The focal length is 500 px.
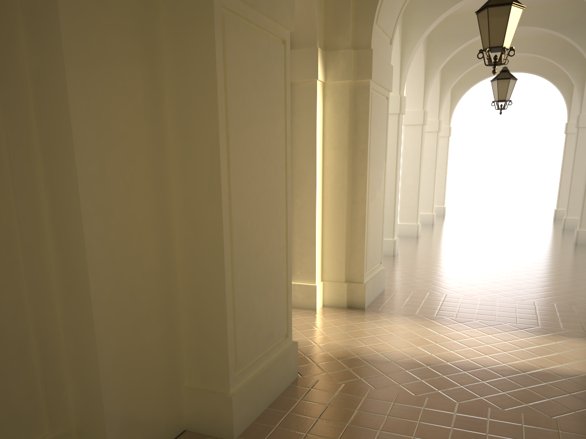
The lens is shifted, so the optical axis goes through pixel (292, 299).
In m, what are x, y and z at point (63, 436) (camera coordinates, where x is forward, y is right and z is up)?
(3.56, -1.63, -0.98)

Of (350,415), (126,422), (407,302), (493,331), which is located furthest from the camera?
(407,302)

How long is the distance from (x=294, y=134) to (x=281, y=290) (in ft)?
11.8

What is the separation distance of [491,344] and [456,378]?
136 cm

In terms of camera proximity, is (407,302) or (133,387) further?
(407,302)

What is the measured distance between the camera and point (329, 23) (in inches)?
294

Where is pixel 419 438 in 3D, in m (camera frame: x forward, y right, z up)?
(4.42, 1.12, -1.23)

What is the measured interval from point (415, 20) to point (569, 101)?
12352 millimetres

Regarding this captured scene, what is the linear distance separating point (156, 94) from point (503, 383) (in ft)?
14.8

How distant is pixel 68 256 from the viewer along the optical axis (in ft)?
11.0

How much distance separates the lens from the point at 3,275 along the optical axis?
3.11 metres

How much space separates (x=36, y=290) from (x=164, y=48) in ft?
6.69

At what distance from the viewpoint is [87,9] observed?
10.2 ft

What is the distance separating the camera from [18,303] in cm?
323

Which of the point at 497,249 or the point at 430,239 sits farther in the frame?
the point at 430,239

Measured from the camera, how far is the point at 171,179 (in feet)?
13.2

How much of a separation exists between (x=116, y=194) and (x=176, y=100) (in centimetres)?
95

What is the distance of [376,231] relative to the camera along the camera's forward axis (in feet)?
29.1

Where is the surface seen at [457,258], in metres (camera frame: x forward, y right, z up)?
(12.93, 4.24, 1.07)

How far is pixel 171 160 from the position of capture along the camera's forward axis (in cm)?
401

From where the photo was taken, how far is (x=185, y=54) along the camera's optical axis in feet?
12.3

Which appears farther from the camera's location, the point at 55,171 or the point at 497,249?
the point at 497,249

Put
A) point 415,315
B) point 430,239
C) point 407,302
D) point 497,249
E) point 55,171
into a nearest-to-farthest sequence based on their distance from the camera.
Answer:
point 55,171, point 415,315, point 407,302, point 497,249, point 430,239
